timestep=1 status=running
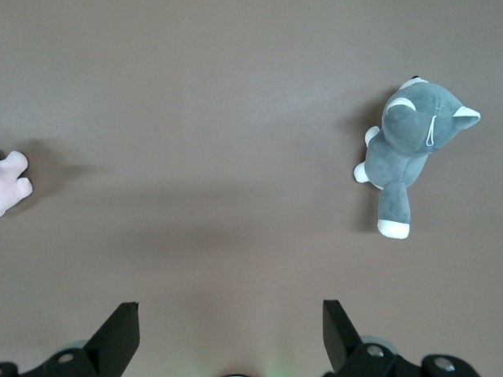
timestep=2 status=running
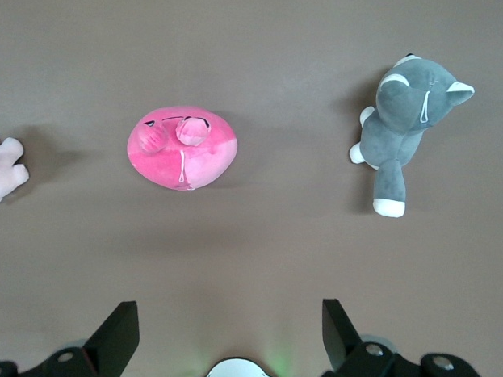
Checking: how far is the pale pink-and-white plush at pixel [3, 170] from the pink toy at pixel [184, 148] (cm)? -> 39.5 cm
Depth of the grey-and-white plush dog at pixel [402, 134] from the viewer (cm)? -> 51.8 cm
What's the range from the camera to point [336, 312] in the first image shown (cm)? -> 13.2 cm
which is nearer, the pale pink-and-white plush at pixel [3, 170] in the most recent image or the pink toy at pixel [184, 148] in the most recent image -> the pink toy
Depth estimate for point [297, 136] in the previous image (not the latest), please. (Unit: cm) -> 62.2 cm
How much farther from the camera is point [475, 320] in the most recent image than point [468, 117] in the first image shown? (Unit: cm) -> 23.4 cm
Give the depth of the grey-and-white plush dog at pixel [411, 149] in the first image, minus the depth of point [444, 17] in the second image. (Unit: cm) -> -8.3 cm
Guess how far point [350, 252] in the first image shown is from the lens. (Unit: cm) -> 65.8 cm
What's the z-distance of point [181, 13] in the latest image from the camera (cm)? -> 59.1 cm
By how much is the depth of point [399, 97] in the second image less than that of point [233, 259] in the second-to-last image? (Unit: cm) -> 19.7 cm
